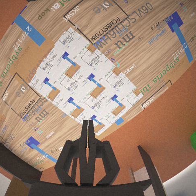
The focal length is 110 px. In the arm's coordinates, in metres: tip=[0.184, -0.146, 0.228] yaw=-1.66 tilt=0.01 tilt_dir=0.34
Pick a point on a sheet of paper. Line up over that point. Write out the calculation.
Sheet of paper: pixel (84, 82)
Spot straight below the gripper: (88, 90)
Error right in the image ≈ -0.013 m
Error up in the image ≈ 0.023 m
Image right, in the arm's axes = (cos(yaw), sin(yaw)) = (cos(-1.66), sin(-1.66)) = (-0.089, -0.996)
Image up, in the arm's axes = (-sin(yaw), cos(yaw)) = (0.996, -0.089)
Move = error right × image right + error up × image up = -0.013 × (-0.089, -0.996) + 0.023 × (0.996, -0.089) = (0.024, 0.011) m
New position = tip + move = (0.184, -0.146) + (0.024, 0.011) = (0.208, -0.135) m
Distance to move = √(0.024² + 0.011²) = 0.026 m
Lined up to begin with (within 0.02 m)? 0.026 ≥ 0.02, so no
